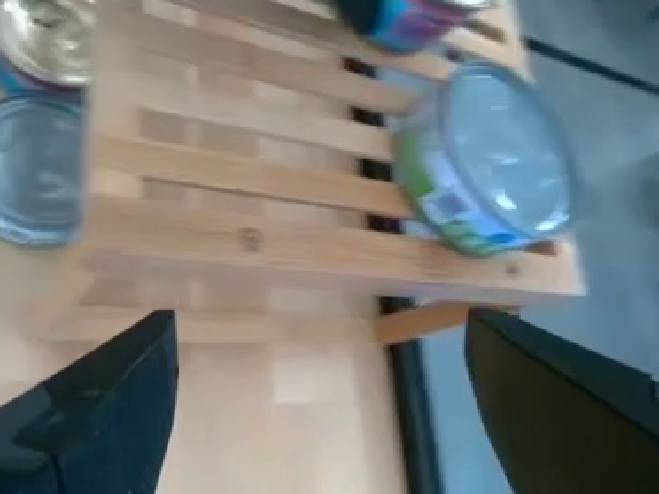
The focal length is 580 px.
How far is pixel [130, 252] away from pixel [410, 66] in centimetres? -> 18.1cm
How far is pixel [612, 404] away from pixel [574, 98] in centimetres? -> 262.6cm
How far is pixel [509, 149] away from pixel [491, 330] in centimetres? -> 18.4cm
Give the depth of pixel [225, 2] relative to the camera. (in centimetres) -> 24.5cm
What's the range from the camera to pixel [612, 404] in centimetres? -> 7.1cm
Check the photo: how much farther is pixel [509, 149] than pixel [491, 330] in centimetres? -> 16.6cm
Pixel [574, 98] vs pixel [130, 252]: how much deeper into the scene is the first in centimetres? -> 225.0cm
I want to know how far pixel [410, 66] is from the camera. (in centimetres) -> 29.9cm
